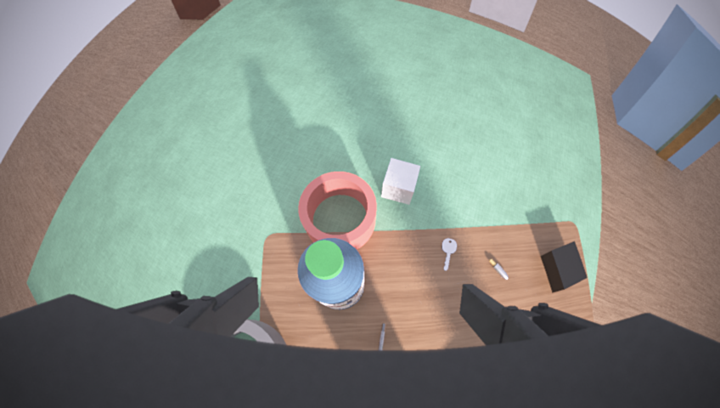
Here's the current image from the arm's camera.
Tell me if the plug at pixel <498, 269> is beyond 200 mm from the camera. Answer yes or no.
Yes.
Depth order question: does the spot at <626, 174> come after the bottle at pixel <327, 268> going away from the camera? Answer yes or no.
Yes.
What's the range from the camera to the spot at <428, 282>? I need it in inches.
14.7 in.
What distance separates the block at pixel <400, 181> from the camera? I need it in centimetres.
38.6 cm.
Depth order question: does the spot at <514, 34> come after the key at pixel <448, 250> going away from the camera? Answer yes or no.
Yes.
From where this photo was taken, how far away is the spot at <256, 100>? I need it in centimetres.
50.7 cm.
